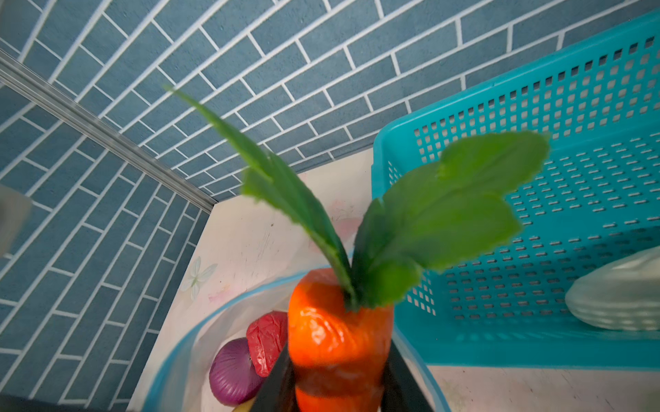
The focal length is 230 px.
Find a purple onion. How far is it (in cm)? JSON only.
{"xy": [234, 381], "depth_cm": 29.2}
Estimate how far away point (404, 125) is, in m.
0.304
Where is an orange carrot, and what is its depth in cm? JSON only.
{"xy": [340, 341], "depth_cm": 6.7}
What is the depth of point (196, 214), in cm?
69.8
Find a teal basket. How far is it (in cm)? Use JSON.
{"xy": [484, 313], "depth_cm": 24.8}
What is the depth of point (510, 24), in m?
0.323
